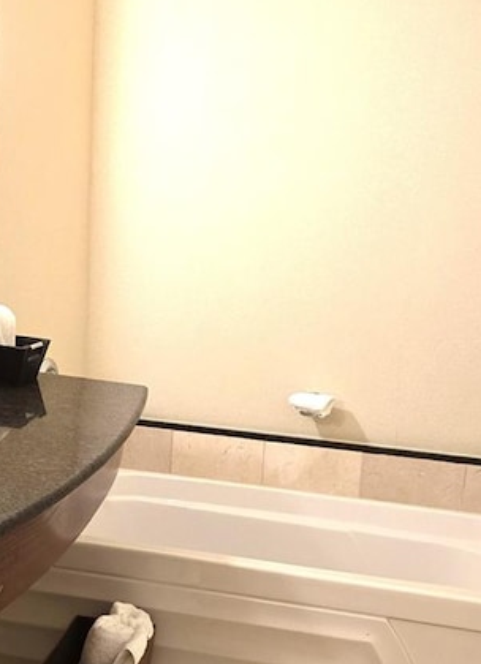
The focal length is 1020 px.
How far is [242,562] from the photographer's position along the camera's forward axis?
8.38ft

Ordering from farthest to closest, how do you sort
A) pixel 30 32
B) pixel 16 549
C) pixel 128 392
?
pixel 30 32 > pixel 128 392 > pixel 16 549

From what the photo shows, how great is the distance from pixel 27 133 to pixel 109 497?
1.15 metres

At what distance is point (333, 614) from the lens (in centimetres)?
249

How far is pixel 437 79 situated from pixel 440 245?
1.54 feet

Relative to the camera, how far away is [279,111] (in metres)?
3.12

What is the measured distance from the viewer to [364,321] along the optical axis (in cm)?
313

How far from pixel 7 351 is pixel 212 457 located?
1134mm

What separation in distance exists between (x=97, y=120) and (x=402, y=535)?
62.4 inches

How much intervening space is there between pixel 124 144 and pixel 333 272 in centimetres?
77

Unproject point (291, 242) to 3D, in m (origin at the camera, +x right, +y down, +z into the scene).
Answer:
(0.15, -0.27, 3.16)

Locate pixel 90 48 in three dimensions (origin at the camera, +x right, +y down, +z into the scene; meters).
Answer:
(-0.46, -0.87, 3.18)

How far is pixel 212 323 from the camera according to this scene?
3.24 metres

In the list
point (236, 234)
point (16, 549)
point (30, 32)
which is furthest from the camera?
point (236, 234)

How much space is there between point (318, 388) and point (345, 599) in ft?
2.82

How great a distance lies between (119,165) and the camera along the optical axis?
10.6 ft

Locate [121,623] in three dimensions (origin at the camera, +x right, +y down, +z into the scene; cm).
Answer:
(-28, 70, 238)

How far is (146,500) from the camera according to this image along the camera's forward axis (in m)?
3.19

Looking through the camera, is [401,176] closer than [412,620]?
No

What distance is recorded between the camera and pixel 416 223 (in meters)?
3.07

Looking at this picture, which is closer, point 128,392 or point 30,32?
point 128,392

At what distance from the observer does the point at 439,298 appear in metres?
3.08

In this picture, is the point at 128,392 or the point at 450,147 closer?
the point at 128,392
